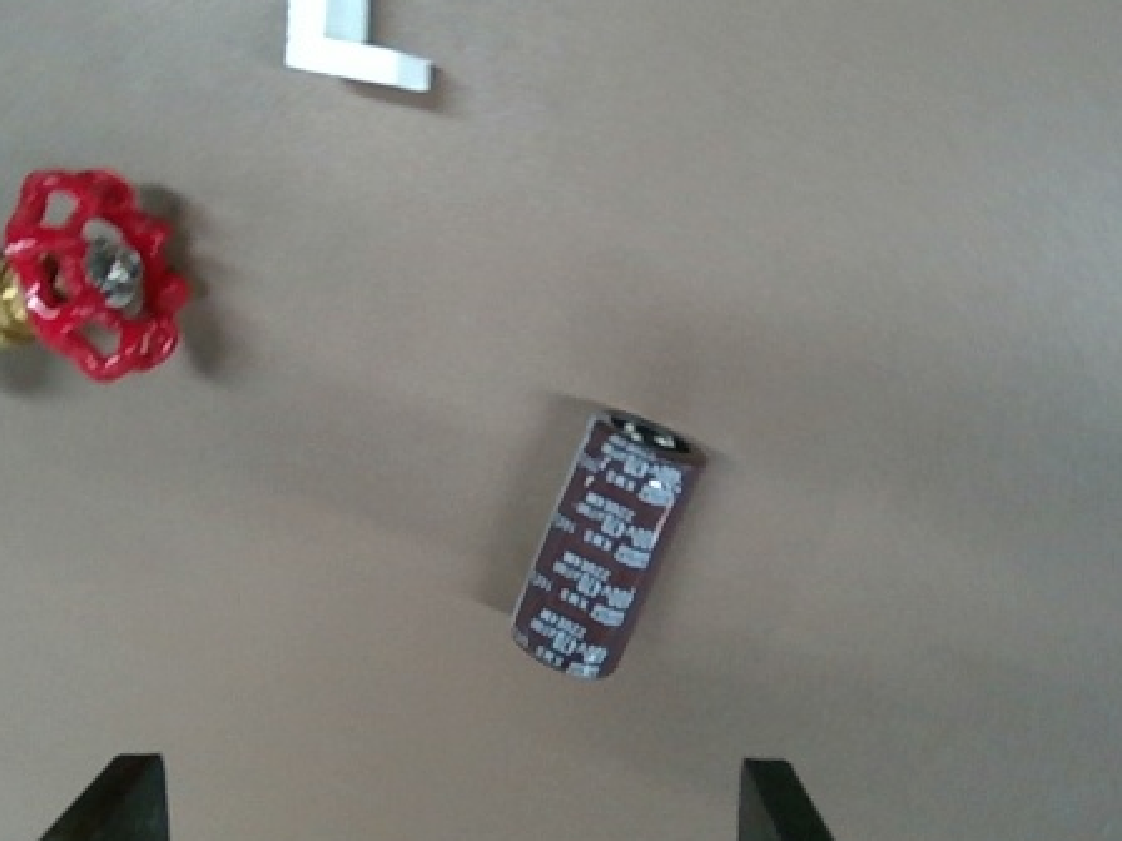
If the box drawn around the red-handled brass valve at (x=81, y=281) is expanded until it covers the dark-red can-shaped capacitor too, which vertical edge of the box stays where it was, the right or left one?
Left.
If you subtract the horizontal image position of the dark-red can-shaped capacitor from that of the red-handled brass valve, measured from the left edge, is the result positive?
No.
